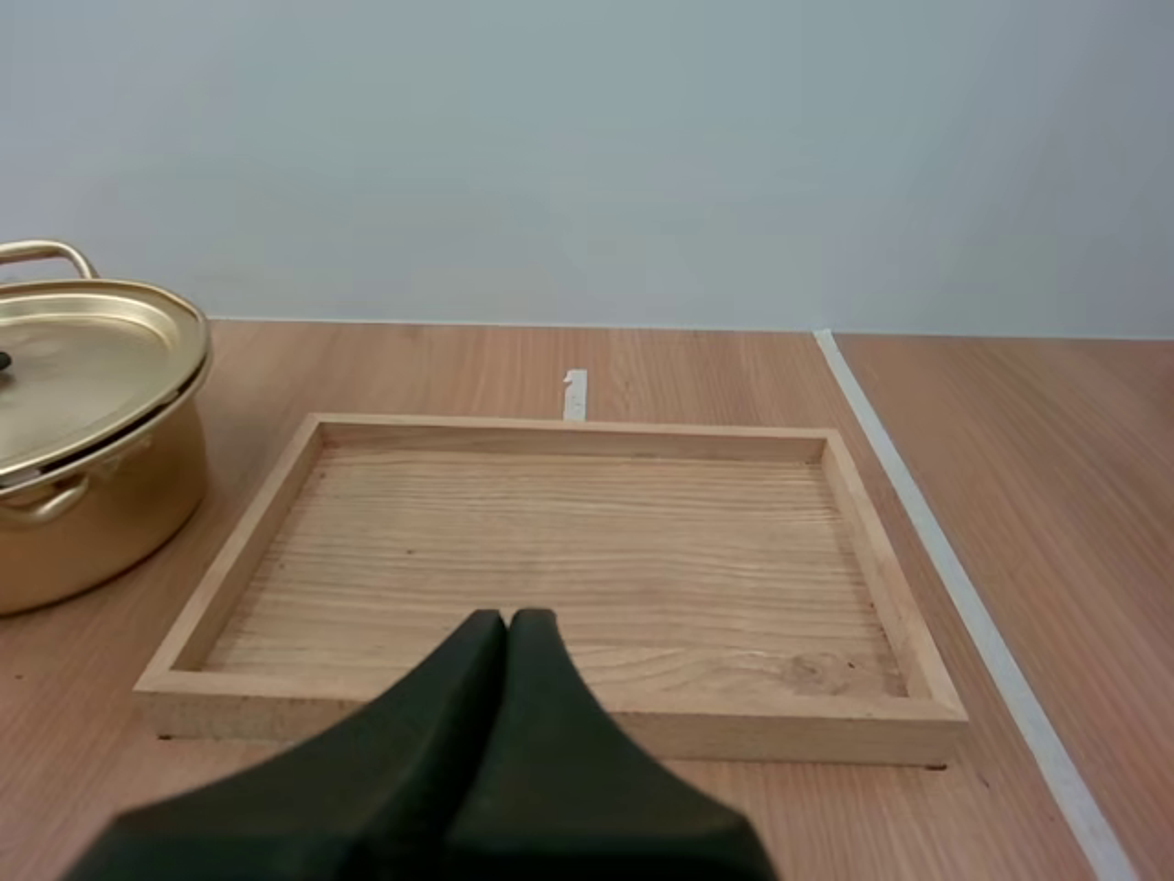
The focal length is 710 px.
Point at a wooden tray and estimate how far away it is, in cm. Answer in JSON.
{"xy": [716, 568], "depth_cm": 28.9}
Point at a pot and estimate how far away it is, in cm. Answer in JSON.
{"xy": [107, 358], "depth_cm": 29.3}
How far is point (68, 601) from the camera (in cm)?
27.9
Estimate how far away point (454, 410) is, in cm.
39.6
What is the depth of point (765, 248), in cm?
44.7
